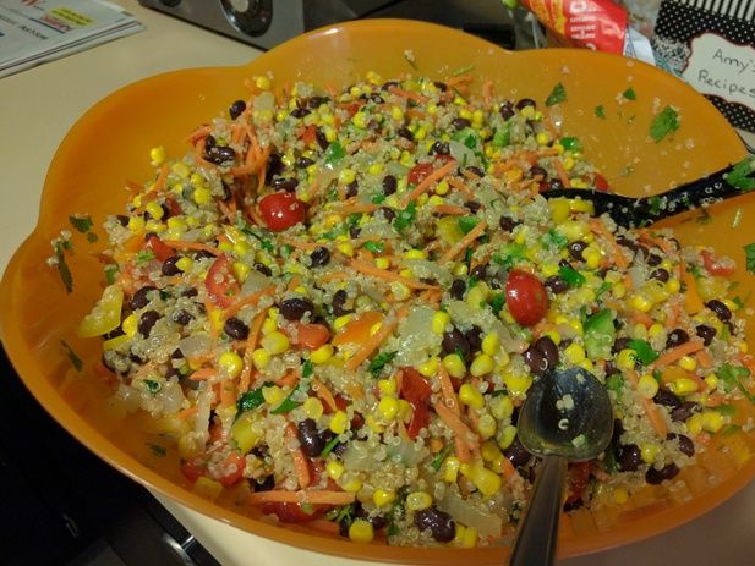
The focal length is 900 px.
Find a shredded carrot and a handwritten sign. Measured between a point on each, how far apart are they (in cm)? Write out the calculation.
Shredded carrot: at (302, 496), depth ≈ 36.6 cm
Handwritten sign: at (742, 73), depth ≈ 54.0 cm
Offset in the image plane ≈ 31.9 cm
Depth offset = 54.0 - 36.6 = 17.4 cm
Straight-line distance = √(offset in the image plane² + depth offset²) = √(31.9² + 17.4²) = 36.3 cm
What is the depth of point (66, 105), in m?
0.580
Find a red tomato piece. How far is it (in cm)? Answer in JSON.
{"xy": [293, 511], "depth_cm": 36.5}
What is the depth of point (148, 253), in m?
0.448
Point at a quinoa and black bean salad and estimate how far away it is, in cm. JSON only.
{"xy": [403, 312], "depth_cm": 41.9}
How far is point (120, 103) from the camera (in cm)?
48.2
